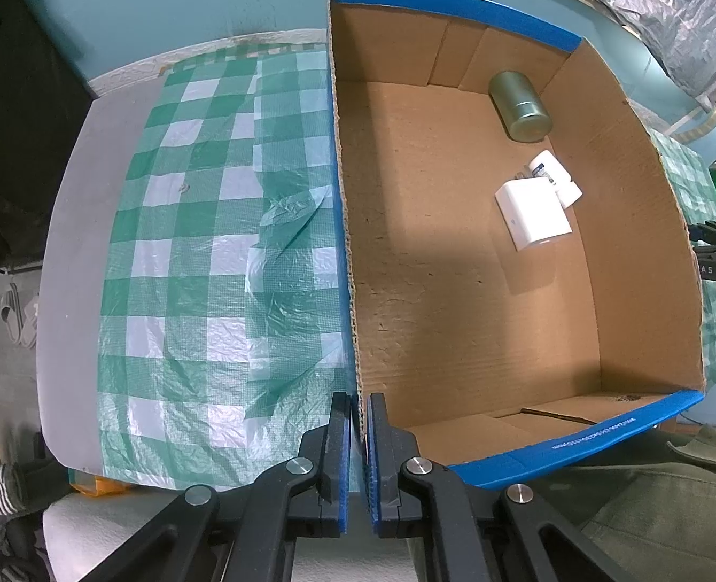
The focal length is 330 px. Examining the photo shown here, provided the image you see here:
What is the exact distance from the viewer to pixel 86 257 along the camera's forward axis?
20.8cm

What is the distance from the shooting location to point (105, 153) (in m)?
0.230

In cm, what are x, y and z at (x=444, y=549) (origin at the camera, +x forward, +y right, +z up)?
(4.7, 1.7, -5.0)

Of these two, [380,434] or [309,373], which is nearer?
[380,434]

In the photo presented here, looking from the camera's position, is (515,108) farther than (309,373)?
Yes

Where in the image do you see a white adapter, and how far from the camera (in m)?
(533,213), 0.215 m

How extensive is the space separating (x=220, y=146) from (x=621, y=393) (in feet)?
1.275

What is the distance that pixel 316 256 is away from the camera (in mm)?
222

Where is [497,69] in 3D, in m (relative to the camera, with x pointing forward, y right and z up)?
(0.235, 0.130, 0.211)

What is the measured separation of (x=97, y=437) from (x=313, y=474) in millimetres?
232

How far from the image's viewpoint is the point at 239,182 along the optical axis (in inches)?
9.10

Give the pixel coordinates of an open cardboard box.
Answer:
(464, 299)

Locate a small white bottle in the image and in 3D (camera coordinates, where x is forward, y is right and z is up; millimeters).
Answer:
(554, 176), at (236, 171, 103)

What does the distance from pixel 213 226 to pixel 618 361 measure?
0.337m

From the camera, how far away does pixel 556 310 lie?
0.230m

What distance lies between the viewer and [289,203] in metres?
0.229

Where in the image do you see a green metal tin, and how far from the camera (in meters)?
(520,106), 0.233 meters

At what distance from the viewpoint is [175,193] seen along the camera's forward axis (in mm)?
226

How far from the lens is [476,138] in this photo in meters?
0.257

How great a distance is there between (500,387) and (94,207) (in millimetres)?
371

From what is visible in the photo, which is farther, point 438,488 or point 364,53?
point 364,53
